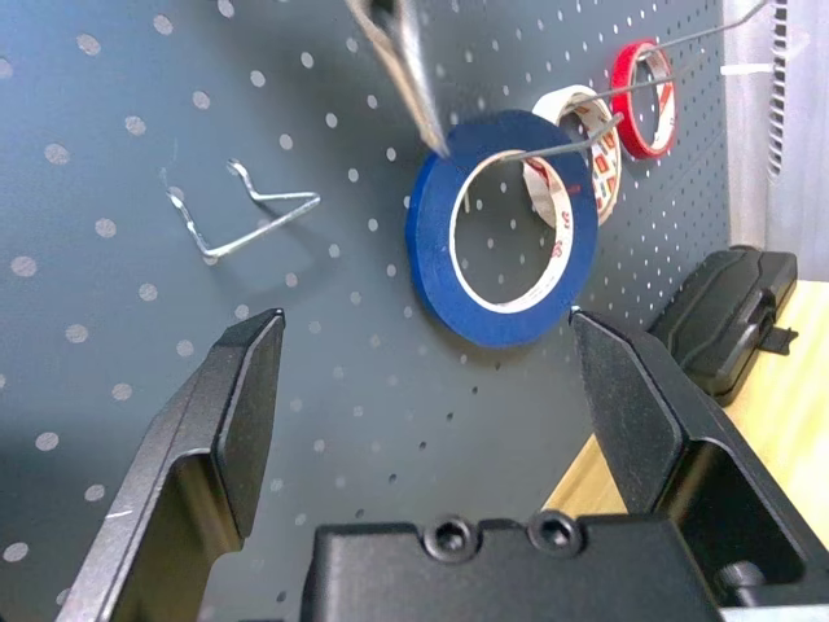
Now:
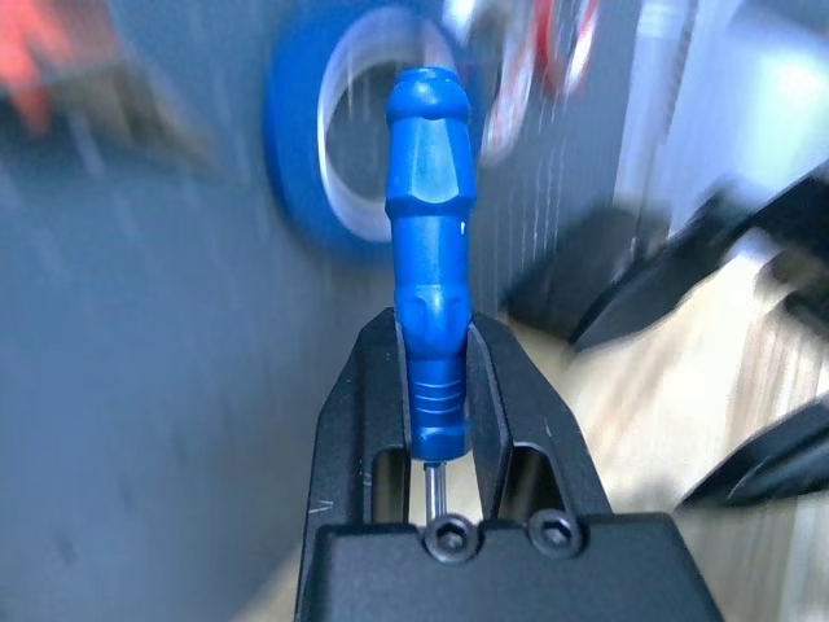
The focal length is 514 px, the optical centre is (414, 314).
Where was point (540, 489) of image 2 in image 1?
on the gripper
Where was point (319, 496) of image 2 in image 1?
on the gripper
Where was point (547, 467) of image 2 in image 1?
on the gripper
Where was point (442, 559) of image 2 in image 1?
on the gripper
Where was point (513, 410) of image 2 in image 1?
on the gripper
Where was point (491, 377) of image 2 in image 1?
on the gripper
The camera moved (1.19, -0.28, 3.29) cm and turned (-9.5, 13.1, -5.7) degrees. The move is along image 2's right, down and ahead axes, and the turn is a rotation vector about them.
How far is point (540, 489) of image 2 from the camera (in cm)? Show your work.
In image 1: it moves with the camera, so can't triangulate
Estimated depth ≈ 8.3 cm
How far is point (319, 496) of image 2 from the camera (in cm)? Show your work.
In image 1: it moves with the camera, so can't triangulate
Estimated depth ≈ 7.5 cm
